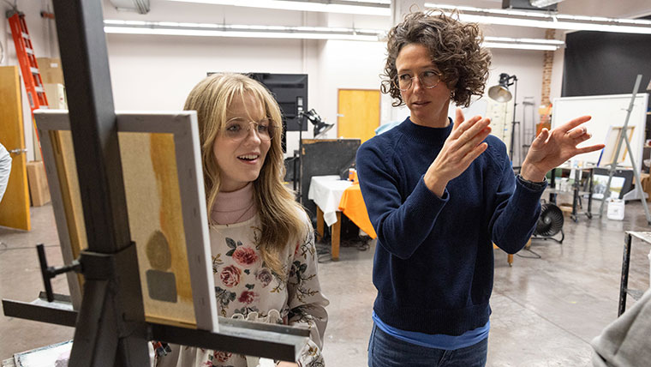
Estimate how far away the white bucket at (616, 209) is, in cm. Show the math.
Edges: (615, 199), (615, 220)
True span ~ 32.7 cm
Span in pixels = 220 - 199 = 21 px
Focal length ~ 410 px
Distance = focal length * true span / span in pixels = 410 * 32.7 / 21 = 638.4 cm
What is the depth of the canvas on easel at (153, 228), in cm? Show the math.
Edges: (150, 113), (150, 322)
True span ~ 21.3 cm
Span in pixels = 322 - 113 = 209 px
Distance = focal length * true span / span in pixels = 410 * 21.3 / 209 = 41.8 cm
